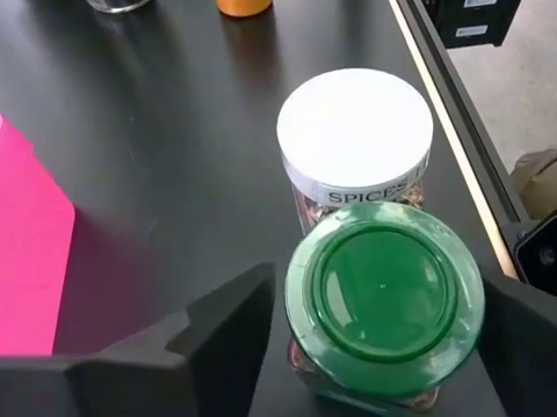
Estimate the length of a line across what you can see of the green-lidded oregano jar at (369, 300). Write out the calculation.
Real span ~ 4.2 cm
Edge pixels: (287, 273), (477, 336)
Apparent span = sqrt((477 - 287)**2 + (336 - 273)**2) = 200 px
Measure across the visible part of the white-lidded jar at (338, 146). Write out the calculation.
Real span ~ 4.3 cm
Edge pixels: (282, 160), (432, 125)
Apparent span = sqrt((432 - 282)**2 + (160 - 125)**2) = 154 px
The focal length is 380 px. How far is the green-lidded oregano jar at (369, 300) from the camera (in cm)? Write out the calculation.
Distance from the camera = focal length * real span / apparent span = 380 * 4.2 / 200 = 8.0 cm
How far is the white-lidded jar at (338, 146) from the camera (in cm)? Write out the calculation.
Distance from the camera = focal length * real span / apparent span = 380 * 4.3 / 154 = 10.6 cm
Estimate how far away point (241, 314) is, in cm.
7.8
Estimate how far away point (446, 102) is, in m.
0.258
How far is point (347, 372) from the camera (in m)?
0.072
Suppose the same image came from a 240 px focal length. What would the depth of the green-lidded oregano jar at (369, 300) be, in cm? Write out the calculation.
Distance from the camera = focal length * real span / apparent span = 240 * 4.2 / 200 = 5.0 cm
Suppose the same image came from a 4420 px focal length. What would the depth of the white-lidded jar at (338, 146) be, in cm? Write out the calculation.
Distance from the camera = focal length * real span / apparent span = 4420 * 4.3 / 154 = 123.4 cm
